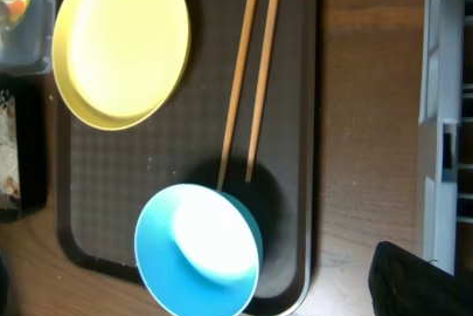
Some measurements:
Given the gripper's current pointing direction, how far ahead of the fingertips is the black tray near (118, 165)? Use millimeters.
295
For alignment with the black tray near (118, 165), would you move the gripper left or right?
left
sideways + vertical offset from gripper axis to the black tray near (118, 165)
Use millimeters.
71 to the left, then 129 down
